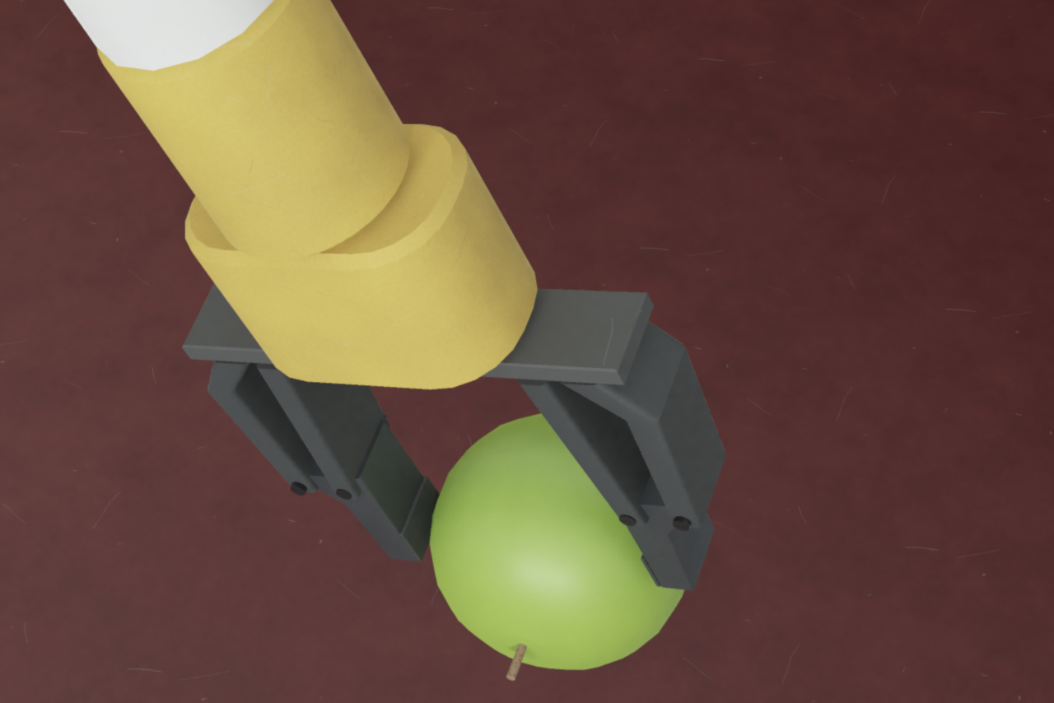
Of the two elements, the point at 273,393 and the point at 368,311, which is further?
the point at 273,393

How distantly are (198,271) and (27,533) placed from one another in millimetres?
321

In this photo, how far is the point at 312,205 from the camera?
491 millimetres

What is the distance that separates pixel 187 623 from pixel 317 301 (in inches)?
50.28

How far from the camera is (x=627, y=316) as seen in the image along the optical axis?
529mm

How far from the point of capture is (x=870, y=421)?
1.930 m

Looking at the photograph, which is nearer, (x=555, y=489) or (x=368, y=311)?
(x=368, y=311)

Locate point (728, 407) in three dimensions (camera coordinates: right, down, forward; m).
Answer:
(0.173, 0.048, 1.935)

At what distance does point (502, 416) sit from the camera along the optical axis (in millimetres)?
1917

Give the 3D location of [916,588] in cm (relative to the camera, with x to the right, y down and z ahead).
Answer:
(31.2, 19.0, 180.9)

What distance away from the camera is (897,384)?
6.434ft

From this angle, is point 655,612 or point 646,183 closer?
point 655,612

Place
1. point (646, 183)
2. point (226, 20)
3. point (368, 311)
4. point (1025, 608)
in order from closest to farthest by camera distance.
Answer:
point (226, 20)
point (368, 311)
point (1025, 608)
point (646, 183)

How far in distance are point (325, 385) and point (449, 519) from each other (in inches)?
2.15

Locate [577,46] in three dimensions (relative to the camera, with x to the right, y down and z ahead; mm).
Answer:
(51, -306, 2259)

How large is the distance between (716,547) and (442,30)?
69.3 centimetres

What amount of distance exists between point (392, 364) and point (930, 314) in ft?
5.062

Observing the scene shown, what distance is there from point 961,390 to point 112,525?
733 mm

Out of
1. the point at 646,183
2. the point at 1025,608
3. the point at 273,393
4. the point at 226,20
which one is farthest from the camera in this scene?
the point at 646,183

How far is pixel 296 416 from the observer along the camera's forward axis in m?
0.586

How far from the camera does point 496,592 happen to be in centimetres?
60.6

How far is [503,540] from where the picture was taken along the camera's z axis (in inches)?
23.71

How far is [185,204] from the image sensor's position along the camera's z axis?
208.0cm
